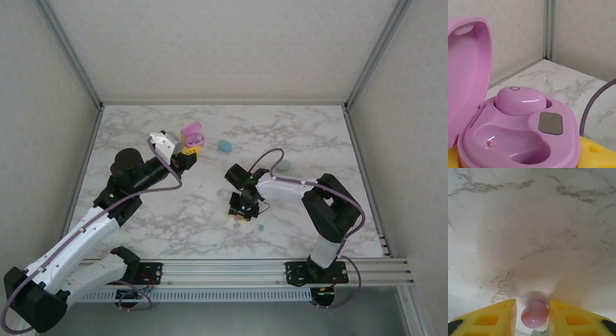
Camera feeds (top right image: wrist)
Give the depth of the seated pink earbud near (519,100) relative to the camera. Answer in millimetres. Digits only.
89
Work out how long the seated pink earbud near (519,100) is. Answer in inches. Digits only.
0.8
